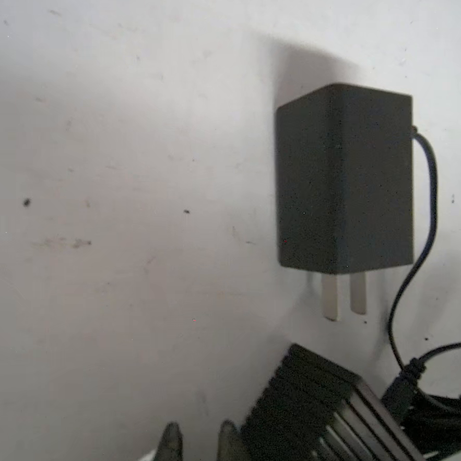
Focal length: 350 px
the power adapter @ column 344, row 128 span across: 4.0 cm
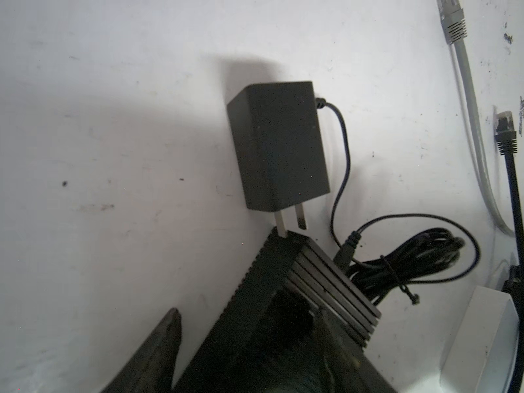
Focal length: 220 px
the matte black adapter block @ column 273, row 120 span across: 3.9 cm
